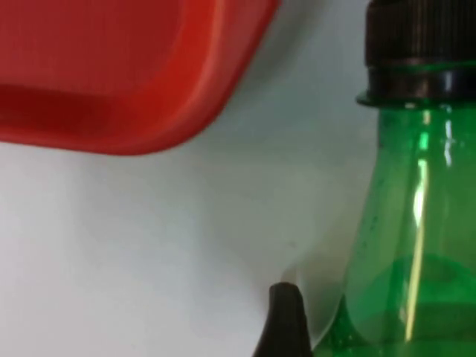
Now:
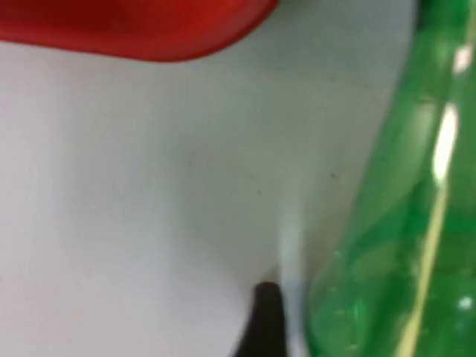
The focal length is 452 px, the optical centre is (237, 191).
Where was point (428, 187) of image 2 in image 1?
[375, 255]
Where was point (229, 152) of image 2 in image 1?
[199, 221]
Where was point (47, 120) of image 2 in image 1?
[36, 196]
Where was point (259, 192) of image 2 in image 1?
[227, 257]
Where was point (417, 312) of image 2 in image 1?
out of view
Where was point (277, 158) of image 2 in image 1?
[242, 227]
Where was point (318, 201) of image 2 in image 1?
[281, 265]
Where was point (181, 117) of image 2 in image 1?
[155, 192]
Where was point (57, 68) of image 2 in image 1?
[45, 152]
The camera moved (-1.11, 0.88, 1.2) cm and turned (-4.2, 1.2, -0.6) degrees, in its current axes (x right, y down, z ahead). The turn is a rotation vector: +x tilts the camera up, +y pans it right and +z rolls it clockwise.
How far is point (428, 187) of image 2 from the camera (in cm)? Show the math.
In image 1: (375, 255)
Lens distortion: small
Corrected for the turn = (375, 255) rotated by (4.2, -1.2, 0.6) degrees = (363, 223)
Disparity in x = 363 - 428 = -65 px
Pixels from centre = 363 - 237 = 126 px
Depth = (focal length * move right - pixels from centre * move ahead) / disparity = (452 * (-1.11) - 126 * 1.2) / (-65) = (-501.72 - 151.2) / (-65) = -652.92 / (-65) = 10.0 cm
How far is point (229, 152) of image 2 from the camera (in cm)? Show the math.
In image 1: (199, 221)
Lens distortion: small
Corrected for the turn = (199, 221) rotated by (4.2, -1.2, 0.6) degrees = (189, 187)
Disparity in x = 189 - 229 = -40 px
Pixels from centre = 189 - 237 = -48 px
Depth = (focal length * move right - pixels from centre * move ahead) / disparity = (452 * (-1.11) - (-48) * 1.2) / (-40) = (-501.72 - (-57.6)) / (-40) = -444.12 / (-40) = 11.1 cm
